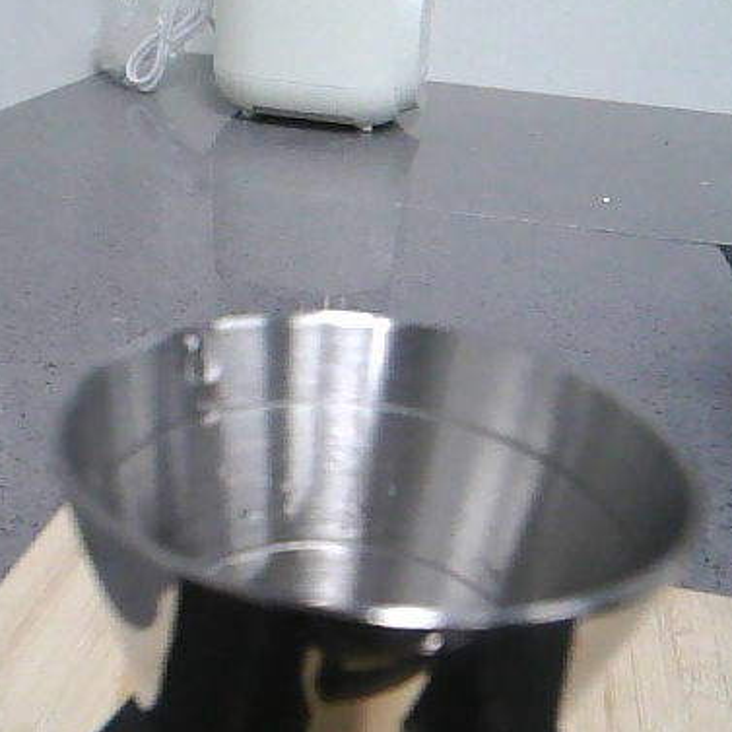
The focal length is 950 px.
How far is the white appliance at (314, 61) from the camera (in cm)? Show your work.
Real size ≈ 20.6 cm
Edge pixels: (214, 61), (426, 61)
Size in the image = 426 - 214 = 212 px
Distance from the camera = focal length · real size / size in the image = 950 · 20.6 / 212 = 92.3 cm
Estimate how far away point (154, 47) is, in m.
1.028
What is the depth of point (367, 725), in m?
0.061
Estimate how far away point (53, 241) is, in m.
0.598
